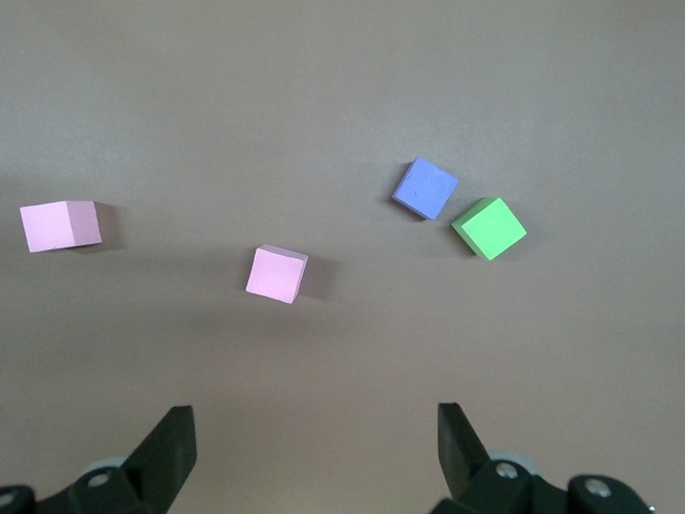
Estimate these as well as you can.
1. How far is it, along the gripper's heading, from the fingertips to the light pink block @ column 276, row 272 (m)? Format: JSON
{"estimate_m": 0.371}
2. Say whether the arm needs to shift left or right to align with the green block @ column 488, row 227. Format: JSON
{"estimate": "right"}
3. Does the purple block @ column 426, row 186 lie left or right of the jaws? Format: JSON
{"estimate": "right"}
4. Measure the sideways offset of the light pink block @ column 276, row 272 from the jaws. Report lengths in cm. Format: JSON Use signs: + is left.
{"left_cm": 7.3}
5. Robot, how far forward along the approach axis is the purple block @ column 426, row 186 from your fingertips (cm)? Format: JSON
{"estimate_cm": 36.4}
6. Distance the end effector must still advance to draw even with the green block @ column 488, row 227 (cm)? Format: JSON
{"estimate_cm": 36.2}
